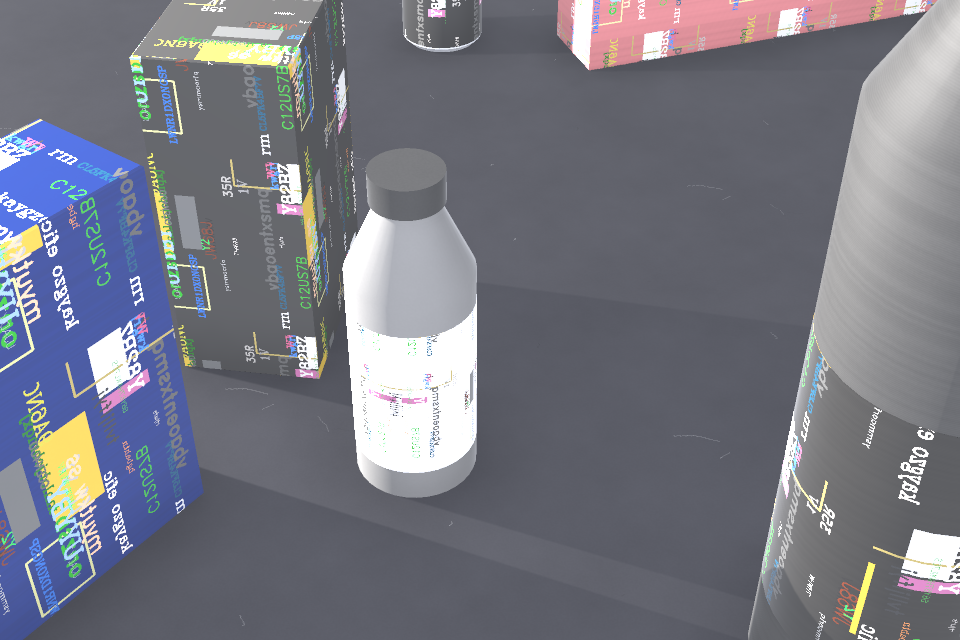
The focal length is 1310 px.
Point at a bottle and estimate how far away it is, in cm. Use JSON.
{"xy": [412, 331], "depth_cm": 50.2}
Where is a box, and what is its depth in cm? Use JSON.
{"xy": [251, 177], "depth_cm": 55.1}
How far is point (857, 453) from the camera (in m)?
0.390
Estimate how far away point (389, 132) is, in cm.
79.5
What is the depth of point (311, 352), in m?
0.608
